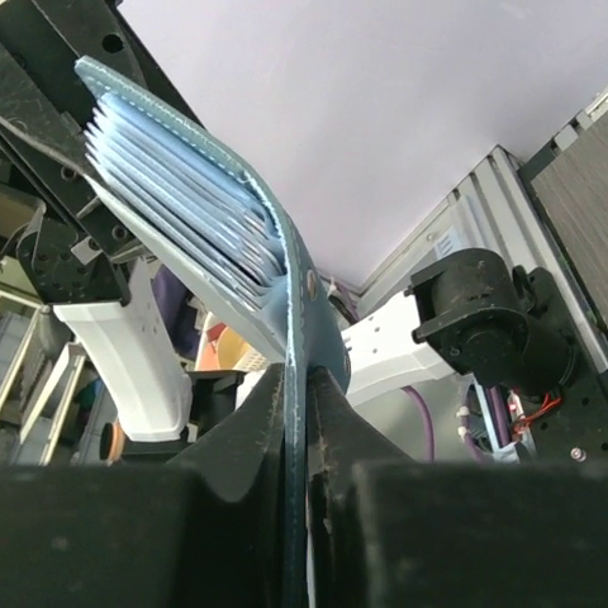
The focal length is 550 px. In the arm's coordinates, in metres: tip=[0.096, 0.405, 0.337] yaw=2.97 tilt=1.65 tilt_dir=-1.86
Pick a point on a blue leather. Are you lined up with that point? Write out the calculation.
Blue leather: at (191, 199)
Going straight down, the gripper lands: right of the picture
Error right in the picture ≈ 0.029 m (measured parallel to the ground, though from here the point appears left of the landing spot)
Error up in the picture ≈ 0.008 m
Picture right, in the arm's axes = (cos(yaw), sin(yaw)) = (cos(2.97), sin(2.97)) = (-0.985, 0.171)
Picture up, in the arm's axes = (-sin(yaw), cos(yaw)) = (-0.171, -0.985)
Move = error right × picture right + error up × picture up = 0.029 × (-0.985, 0.171) + 0.008 × (-0.171, -0.985) = (-0.030, -0.003) m
Target = tip + move = (0.096, 0.405) + (-0.030, -0.003) = (0.066, 0.402) m
Distance to move = √((-0.030)² + (-0.003)²) = 0.030 m
Lined up (within 0.02 m)? 0.030 ≥ 0.02, so no
